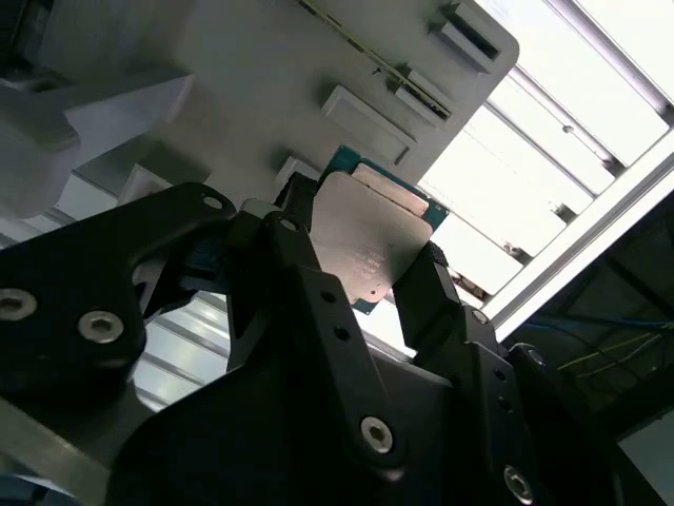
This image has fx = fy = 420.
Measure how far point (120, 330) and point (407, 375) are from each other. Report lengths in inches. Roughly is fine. I'd say 2 in.
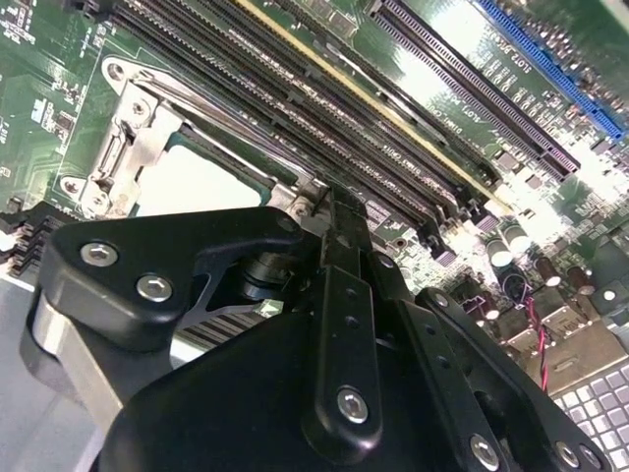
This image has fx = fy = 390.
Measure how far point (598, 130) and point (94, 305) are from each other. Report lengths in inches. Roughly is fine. I'd say 6 in.
